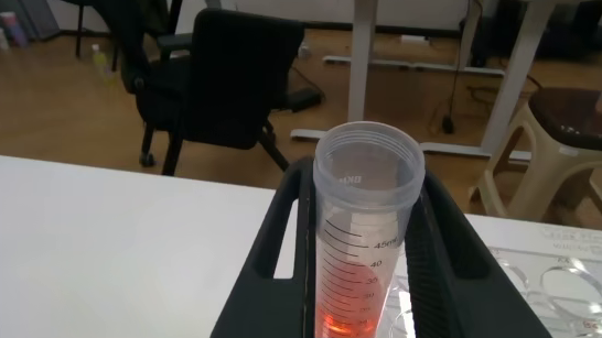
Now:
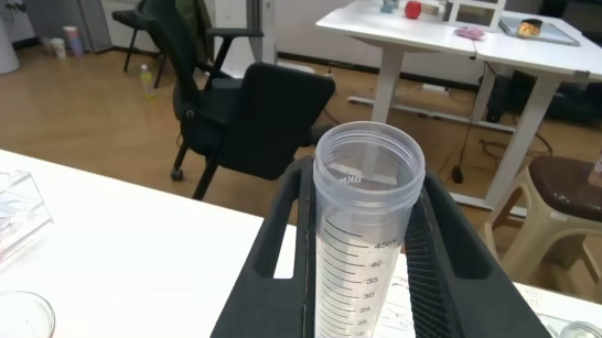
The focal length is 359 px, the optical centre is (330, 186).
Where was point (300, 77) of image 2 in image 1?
[261, 23]
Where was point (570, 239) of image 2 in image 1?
[578, 176]
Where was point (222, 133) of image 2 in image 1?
[181, 102]
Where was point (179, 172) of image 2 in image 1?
[148, 156]
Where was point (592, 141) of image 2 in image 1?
[582, 75]
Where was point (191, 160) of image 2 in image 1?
[158, 141]
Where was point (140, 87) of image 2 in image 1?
[95, 71]
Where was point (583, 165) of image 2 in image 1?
[588, 94]
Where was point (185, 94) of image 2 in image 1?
[131, 60]
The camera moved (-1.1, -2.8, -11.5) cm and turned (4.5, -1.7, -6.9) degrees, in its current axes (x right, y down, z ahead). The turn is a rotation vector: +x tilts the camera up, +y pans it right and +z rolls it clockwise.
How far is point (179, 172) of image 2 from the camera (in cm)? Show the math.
Match in image 1: (148, 156)
Lens distortion: small
With the camera's turn undone = (148, 156) rotated by (-4.5, 1.7, 6.9) degrees = (165, 164)
Disparity in x = 165 - 179 = -14 px
Pixels from centre = 165 - 330 = -165 px
Depth = (focal length * move right - pixels from centre * move ahead) / disparity = (359 * (-1.1) - (-165) * (-11.5)) / (-14) = (-394.9 - 1897.5) / (-14) = -2292.4 / (-14) = 163.7 cm
